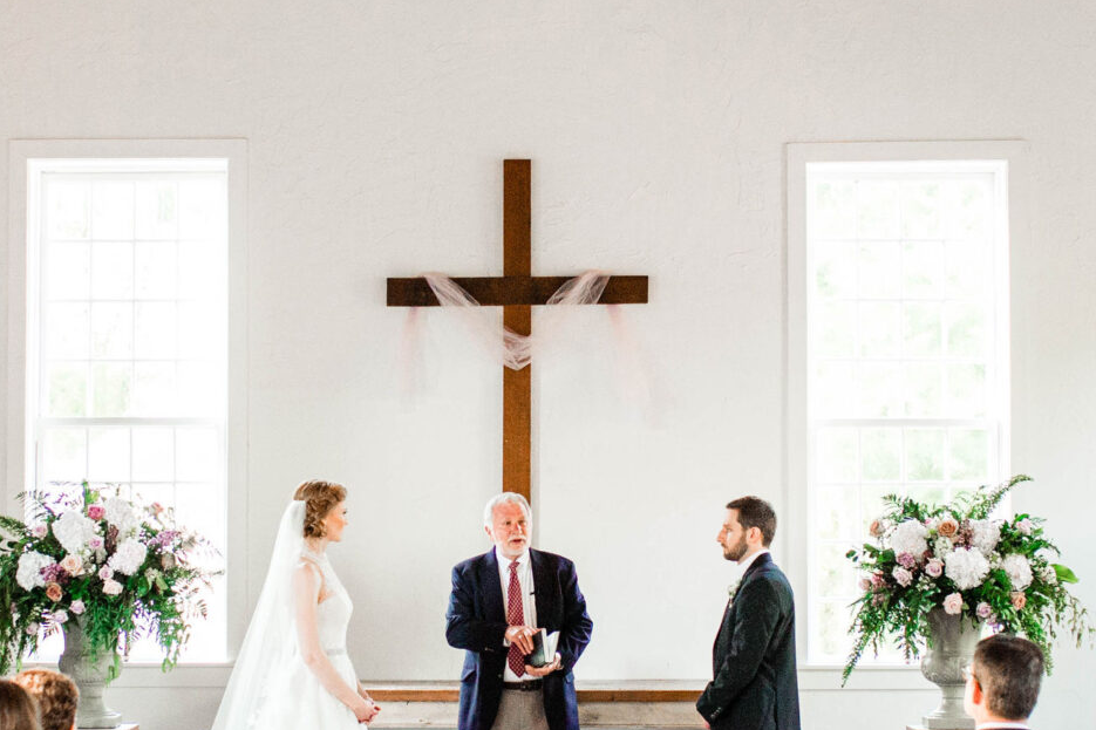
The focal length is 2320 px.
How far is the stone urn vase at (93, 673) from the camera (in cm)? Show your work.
Edges: (83, 620), (77, 727)
Actual size: about 37.8 cm
Size in the image = sqrt((83 - 77)^2 + (727 - 620)^2) = 107 px
Depth = focal length * actual size / size in the image = 2320 * 37.8 / 107 = 819.6 cm
